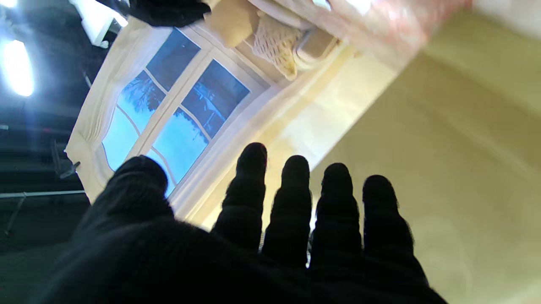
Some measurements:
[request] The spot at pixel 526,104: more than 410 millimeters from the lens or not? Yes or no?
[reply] No
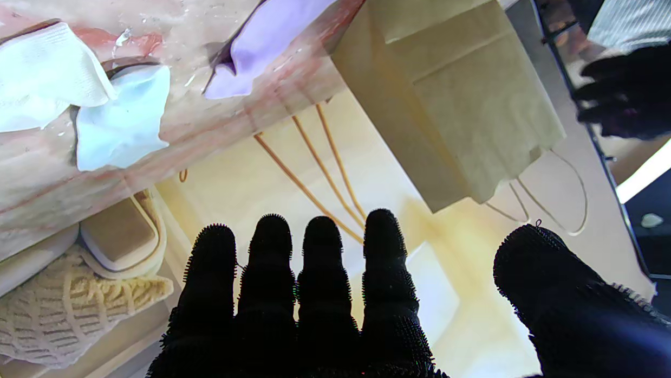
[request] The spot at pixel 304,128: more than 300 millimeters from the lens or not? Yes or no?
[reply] Yes
